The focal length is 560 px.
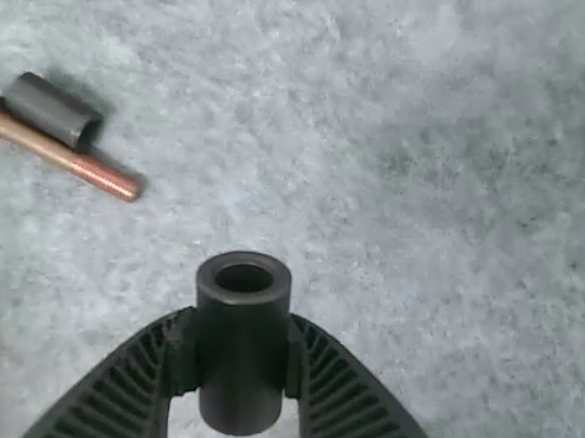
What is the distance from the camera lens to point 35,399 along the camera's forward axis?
9.07 inches

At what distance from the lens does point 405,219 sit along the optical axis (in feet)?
0.71

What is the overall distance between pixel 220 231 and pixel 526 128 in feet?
0.40

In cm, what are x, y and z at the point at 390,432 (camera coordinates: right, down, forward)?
(1.6, 3.5, 9.2)

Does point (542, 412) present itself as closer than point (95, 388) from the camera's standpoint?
No

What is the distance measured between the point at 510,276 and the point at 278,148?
0.328 ft

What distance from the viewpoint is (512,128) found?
0.21 metres

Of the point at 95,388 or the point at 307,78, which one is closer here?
the point at 95,388

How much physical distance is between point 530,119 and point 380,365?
0.11 meters

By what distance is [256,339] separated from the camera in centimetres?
11.0

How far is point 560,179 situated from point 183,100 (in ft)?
0.48

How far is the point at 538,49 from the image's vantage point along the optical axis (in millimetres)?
213

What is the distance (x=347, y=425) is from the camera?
0.09 m

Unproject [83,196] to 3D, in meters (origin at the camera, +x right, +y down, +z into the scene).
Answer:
(-0.086, -0.009, 0.225)

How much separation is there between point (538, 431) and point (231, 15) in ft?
0.65

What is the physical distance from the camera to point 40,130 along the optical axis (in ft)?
0.71

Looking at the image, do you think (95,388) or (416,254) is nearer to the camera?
(95,388)

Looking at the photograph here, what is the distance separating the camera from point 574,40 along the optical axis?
21.2 centimetres

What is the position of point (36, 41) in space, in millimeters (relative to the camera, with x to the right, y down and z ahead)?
(-104, -72, 224)

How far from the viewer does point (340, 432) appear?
0.304ft

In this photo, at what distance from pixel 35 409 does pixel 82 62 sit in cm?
14.6
